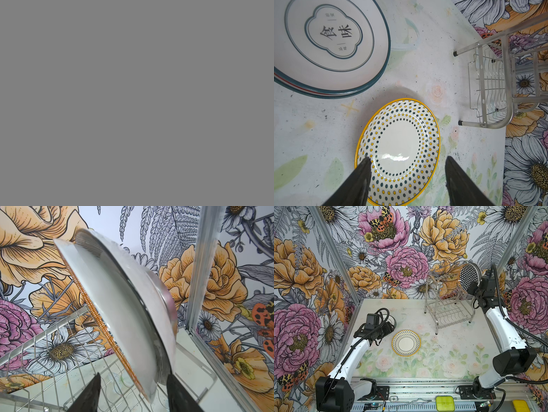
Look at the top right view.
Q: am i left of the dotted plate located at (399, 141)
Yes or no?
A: no
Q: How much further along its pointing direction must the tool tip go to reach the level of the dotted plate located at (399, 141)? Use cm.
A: 14.6
